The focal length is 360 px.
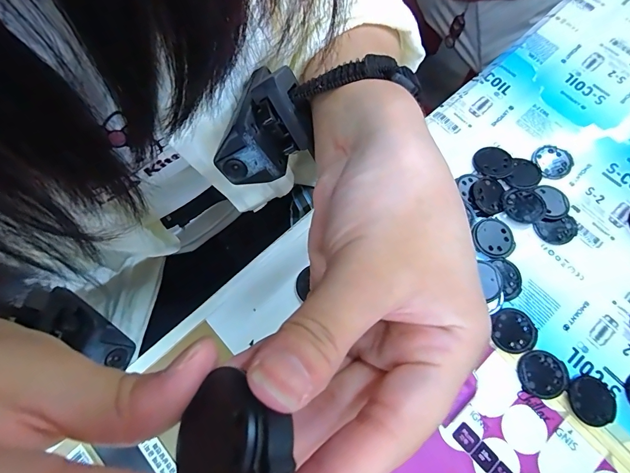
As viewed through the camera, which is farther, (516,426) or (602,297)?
(602,297)

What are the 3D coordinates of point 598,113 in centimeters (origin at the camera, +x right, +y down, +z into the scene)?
(24.1, -10.6, 30.7)

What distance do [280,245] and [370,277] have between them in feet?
0.578

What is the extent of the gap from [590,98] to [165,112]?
1.133 ft

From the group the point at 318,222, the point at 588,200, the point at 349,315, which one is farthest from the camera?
the point at 588,200

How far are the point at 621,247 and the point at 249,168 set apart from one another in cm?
28.1

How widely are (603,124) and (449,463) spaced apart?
0.295 metres

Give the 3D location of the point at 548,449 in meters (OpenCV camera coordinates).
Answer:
(0.145, 0.133, 0.225)

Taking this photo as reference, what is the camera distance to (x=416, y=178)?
0.348 ft

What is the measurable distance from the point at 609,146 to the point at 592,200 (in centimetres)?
5.4

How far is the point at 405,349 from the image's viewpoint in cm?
10.2

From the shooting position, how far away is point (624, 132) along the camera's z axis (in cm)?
30.0

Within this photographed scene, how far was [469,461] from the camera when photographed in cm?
22.3

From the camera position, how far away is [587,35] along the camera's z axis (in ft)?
1.081

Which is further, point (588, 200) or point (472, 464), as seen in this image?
point (588, 200)

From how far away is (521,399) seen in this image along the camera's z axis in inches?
9.25

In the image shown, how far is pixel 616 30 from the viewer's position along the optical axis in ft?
1.084

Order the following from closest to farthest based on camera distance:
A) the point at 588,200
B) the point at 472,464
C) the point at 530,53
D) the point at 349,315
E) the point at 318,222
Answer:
1. the point at 349,315
2. the point at 318,222
3. the point at 472,464
4. the point at 588,200
5. the point at 530,53

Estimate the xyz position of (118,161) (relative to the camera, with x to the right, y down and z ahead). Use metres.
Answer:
(-0.098, -0.038, 0.176)

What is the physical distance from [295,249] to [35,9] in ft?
0.606

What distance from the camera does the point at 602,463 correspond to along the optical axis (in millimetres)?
223

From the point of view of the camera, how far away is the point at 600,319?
0.251m

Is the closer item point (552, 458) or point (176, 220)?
point (552, 458)
